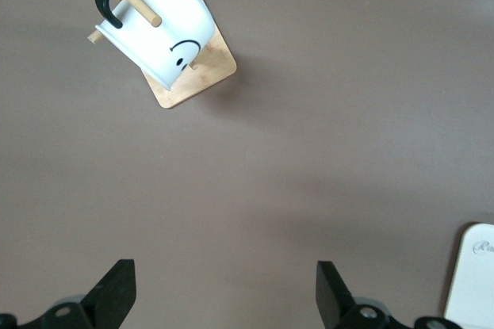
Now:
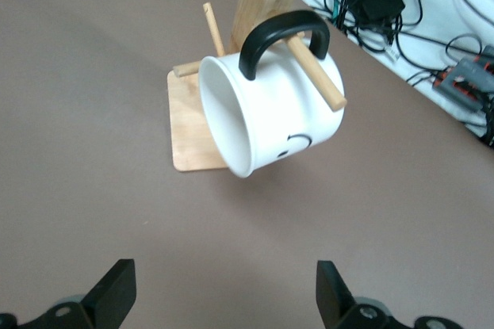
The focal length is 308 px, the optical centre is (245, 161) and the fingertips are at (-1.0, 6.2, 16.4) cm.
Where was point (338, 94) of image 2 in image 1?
[150, 16]
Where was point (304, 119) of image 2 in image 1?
[168, 32]
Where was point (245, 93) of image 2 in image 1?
[121, 39]
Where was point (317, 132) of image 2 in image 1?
[190, 34]
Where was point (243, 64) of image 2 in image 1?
[106, 19]
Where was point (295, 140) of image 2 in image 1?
[180, 48]
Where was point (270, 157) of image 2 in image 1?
[172, 69]
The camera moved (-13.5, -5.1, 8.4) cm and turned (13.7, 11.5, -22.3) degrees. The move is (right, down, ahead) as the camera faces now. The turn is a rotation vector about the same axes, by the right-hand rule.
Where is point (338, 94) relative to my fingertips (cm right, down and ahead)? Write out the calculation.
Match in image 1: (150, 16)
Lens distortion: small
Without the rotation = (150, 16) rotated by (-13.7, -11.5, 22.3) degrees = (140, 55)
Disparity in x = 140 - 338 = -198 px
Pixels from centre = 140 - 245 = -105 px
Depth = (focal length * move right - pixels from centre * move ahead) / disparity = (308 * (-13.5) - (-105) * 8.4) / (-198) = (-4158 - (-882)) / (-198) = -3276 / (-198) = 16.5 cm
Right of the camera = (x - centre x) * depth / focal length = (338 - 245) * 16.5 / 308 = 5.0 cm
Down from the camera = (y - centre y) * depth / focal length = (94 - 161) * 16.5 / 308 = -3.6 cm
From the fingertips = (right, down, depth) - fingertips = (5.0, -3.6, 16.5) - (-1.0, 6.2, 16.4) = (6.0, -9.8, 0.1) cm
Between the fingers? no
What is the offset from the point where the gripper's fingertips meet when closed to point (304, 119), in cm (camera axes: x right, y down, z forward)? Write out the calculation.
Match in image 1: (168, 32)
Lens distortion: small
Without the rotation = (168, 32) rotated by (-13.7, -11.5, 22.3) degrees = (150, 76)
Disparity in x = 150 - 304 = -154 px
Pixels from centre = 150 - 245 = -95 px
Depth = (focal length * move right - pixels from centre * move ahead) / disparity = (308 * (-13.5) - (-95) * 8.4) / (-154) = (-4158 - (-798)) / (-154) = -3360 / (-154) = 21.8 cm
Right of the camera = (x - centre x) * depth / focal length = (304 - 245) * 21.8 / 308 = 4.2 cm
Down from the camera = (y - centre y) * depth / focal length = (119 - 161) * 21.8 / 308 = -3.0 cm
From the fingertips = (right, down, depth) - fingertips = (4.2, -3.0, 21.8) - (-1.0, 6.2, 16.4) = (5.2, -9.2, 5.4) cm
Between the fingers? no
